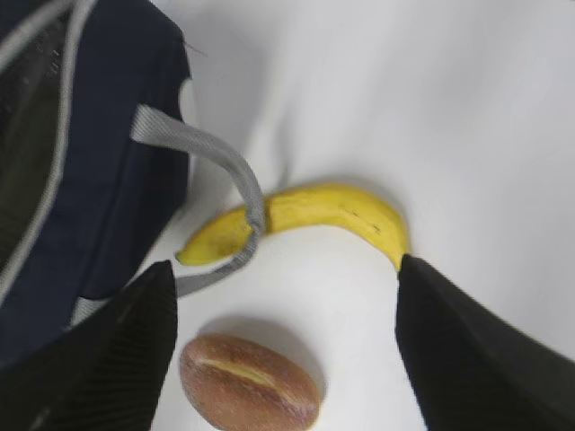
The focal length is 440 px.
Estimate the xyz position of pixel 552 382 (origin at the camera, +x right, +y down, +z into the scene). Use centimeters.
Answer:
(3.9, 2.7, 6.7)

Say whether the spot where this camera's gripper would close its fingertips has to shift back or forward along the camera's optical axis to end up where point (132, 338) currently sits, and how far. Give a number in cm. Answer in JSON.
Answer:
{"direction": "back", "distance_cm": 3.1}

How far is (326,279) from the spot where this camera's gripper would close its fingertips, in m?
0.256

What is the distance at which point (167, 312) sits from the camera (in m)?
0.111

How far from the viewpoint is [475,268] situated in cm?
33.5

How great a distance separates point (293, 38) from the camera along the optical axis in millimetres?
396

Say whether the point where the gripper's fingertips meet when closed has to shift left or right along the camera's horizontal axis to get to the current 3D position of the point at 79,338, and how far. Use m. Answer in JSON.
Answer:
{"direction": "left", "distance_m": 0.037}

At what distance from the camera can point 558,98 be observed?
1.084ft

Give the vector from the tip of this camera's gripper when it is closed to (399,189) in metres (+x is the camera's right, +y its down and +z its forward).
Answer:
(0.090, -0.034, 0.235)

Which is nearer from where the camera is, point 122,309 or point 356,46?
point 122,309

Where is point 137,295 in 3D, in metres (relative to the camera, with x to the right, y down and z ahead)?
(-0.033, 0.021, 0.096)

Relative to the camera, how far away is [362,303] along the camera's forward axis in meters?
0.362

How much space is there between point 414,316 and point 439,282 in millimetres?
11

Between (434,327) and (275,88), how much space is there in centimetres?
32.9

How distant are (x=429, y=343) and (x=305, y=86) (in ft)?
1.043

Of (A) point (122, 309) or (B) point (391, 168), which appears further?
(B) point (391, 168)

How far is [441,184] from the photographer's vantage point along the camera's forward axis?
348mm

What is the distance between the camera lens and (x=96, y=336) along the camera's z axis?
0.082 meters

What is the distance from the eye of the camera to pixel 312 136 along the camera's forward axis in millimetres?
381

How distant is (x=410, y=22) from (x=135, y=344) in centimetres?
35.3

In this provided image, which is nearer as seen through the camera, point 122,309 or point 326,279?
point 122,309

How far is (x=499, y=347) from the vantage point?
7.8 cm

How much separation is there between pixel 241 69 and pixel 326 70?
0.081 metres

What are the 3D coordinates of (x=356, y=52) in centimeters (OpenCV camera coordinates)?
(5.7, -12.5, 37.8)

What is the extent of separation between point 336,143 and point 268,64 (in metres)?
0.099
